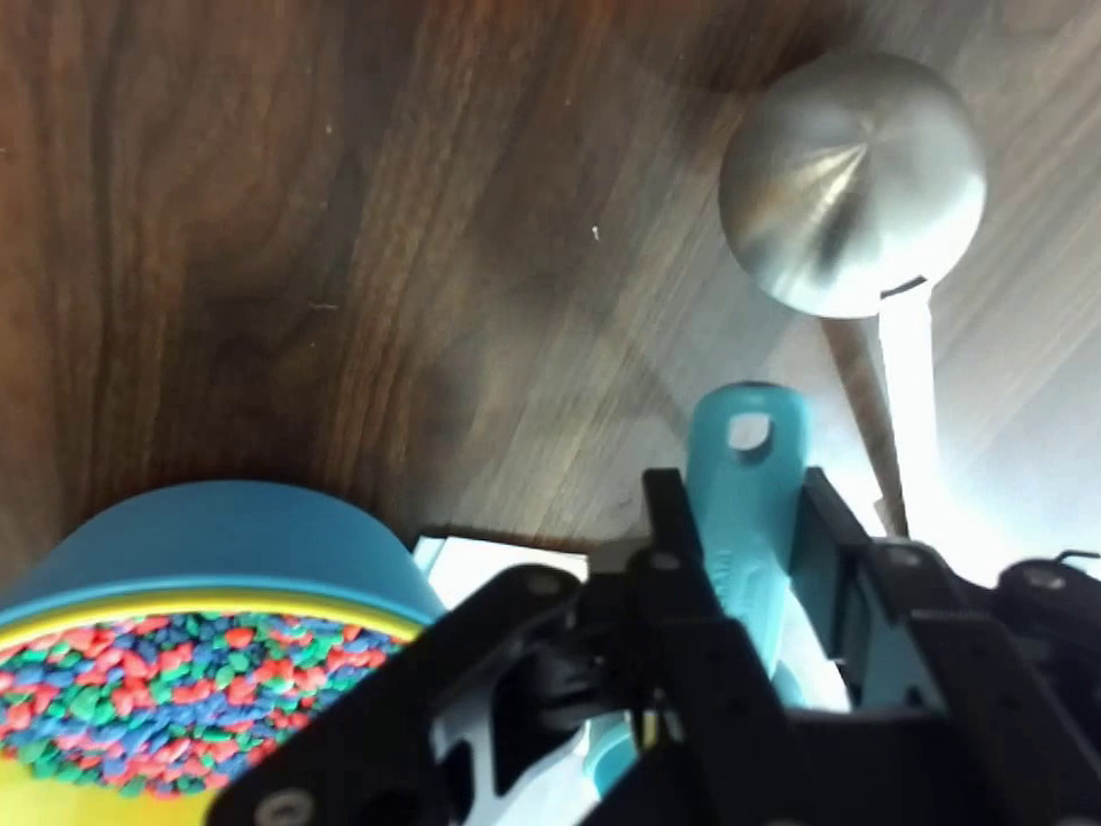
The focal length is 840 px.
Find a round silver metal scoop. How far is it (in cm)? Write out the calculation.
Position in the image: (854, 162)
Edge pixels: (794, 72), (903, 289)
Span in the image = sqrt((903 - 794)^2 + (289 - 72)^2) = 243 px
Physical span: about 6.0 cm
Distance = focal length * physical span / span in the image = 840 * 6.0 / 243 = 20.7 cm
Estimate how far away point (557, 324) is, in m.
0.26
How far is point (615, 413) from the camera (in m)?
0.30
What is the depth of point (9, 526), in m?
0.28
